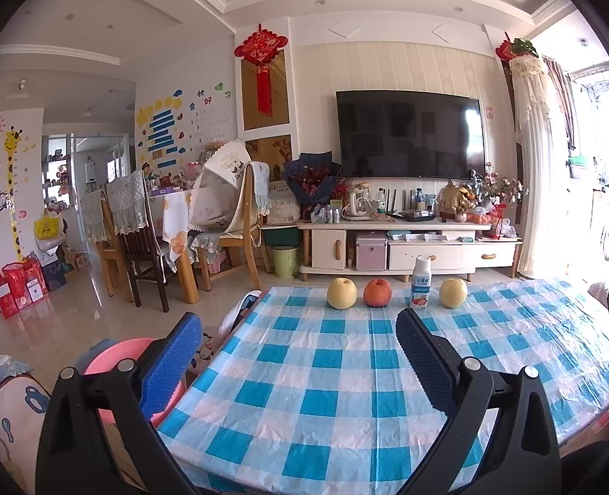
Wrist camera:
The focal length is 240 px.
Query: What's the depth of the spot at <408, 89> in this frame? Reply in plain English.
Result: About 1.53 m.
Query: Please tell me the depth of the spot at <431, 63> as seen from the camera. Reply in plain English.
Result: Approximately 1.39 m.
Query: nearer the camera? the spot at <174, 316> or the spot at <276, 258>
Reply in plain English.
Result: The spot at <174, 316>, it seems.
